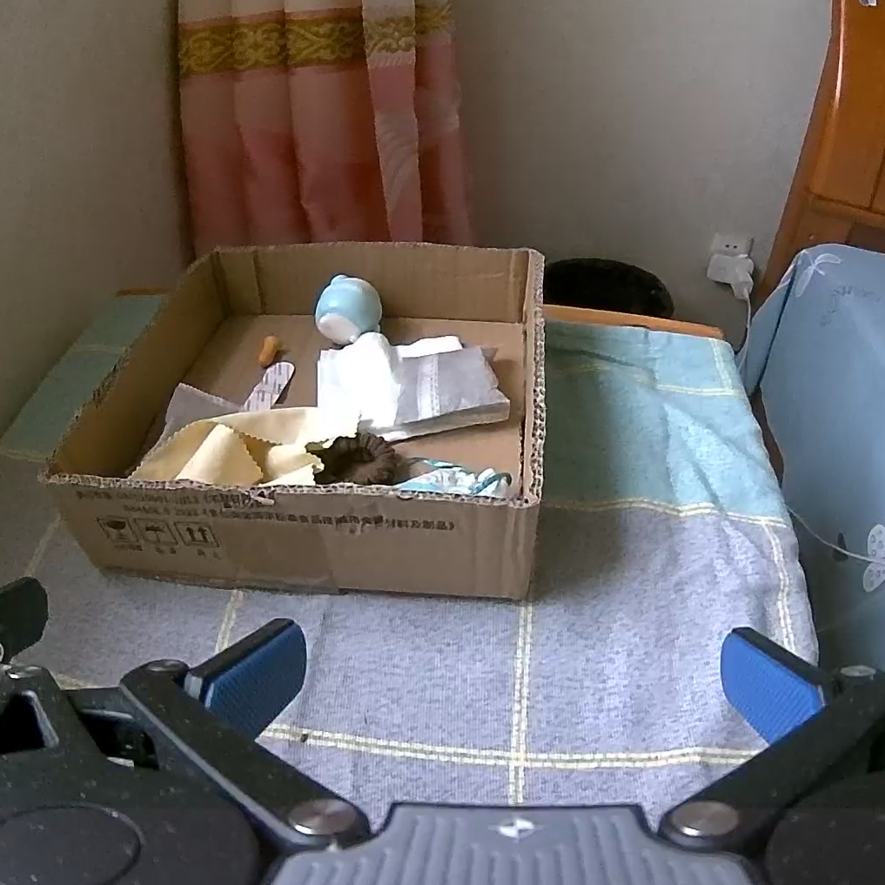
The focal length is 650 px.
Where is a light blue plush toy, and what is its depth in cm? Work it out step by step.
Pixel: (351, 308)
Opposite edges: (317, 322), (377, 292)
Apparent size = √((377 - 317)² + (322 - 292)²) = 67 px
Actual size ≈ 4.7 cm
Distance from the camera = focal length · actual size / apparent size = 650 · 4.7 / 67 = 45.6 cm
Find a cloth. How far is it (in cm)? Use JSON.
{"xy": [318, 53], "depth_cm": 58.9}
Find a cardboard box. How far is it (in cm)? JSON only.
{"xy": [187, 533], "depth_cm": 28.9}
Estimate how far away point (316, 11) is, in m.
0.554
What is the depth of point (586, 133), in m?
1.035
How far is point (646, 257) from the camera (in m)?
1.214
